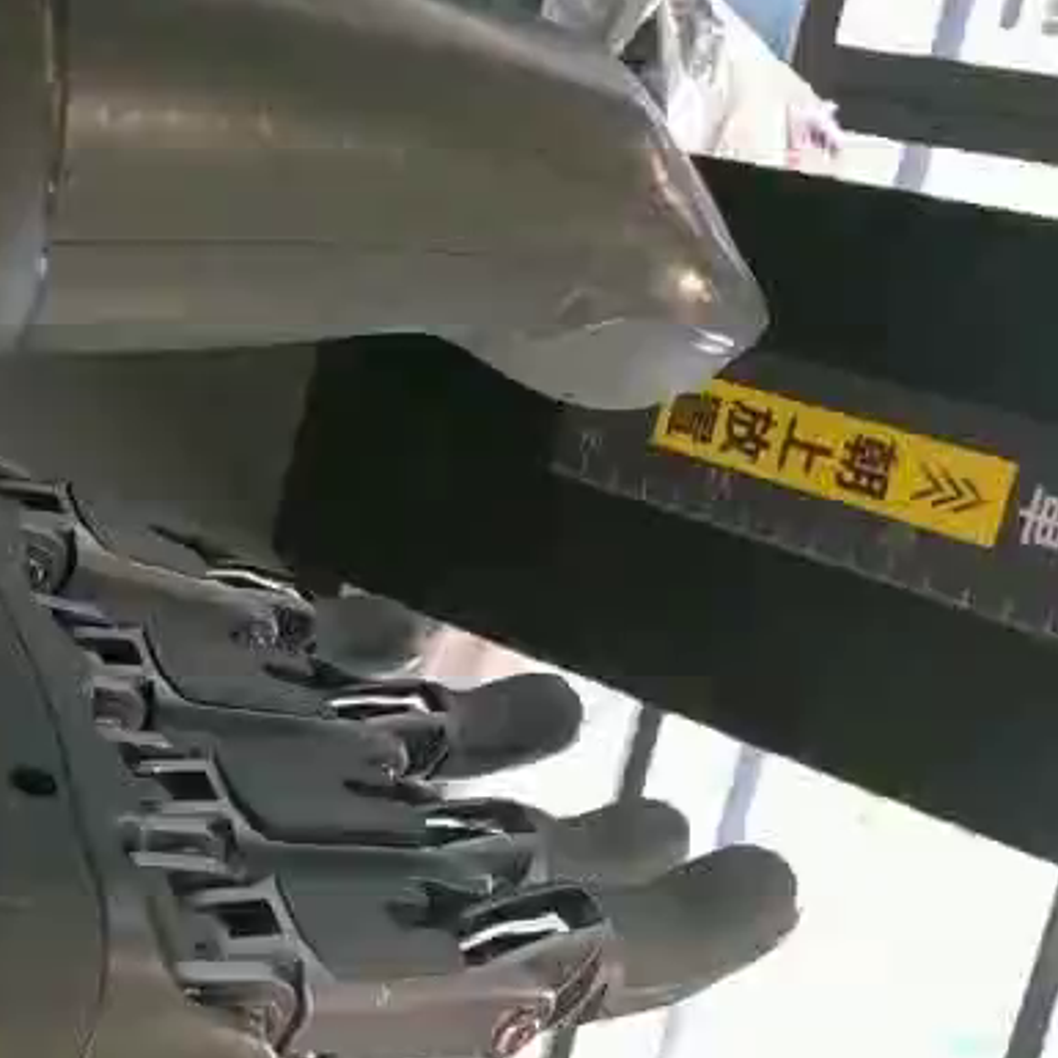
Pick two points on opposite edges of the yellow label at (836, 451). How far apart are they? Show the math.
True size ≈ 2.3 cm
Edges: (823, 498), (847, 414)
Size in pixels = √((847 − 823)² + (498 − 414)²) = 87 px
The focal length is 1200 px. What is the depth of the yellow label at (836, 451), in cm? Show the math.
Depth = focal length × true size / size in pixels = 1200 × 2.3 / 87 = 31.7 cm
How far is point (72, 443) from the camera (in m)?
0.319
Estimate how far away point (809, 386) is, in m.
0.322
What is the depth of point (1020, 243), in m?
0.296
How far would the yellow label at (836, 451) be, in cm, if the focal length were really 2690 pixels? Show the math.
Depth = focal length × true size / size in pixels = 2690 × 2.3 / 87 = 71.1 cm
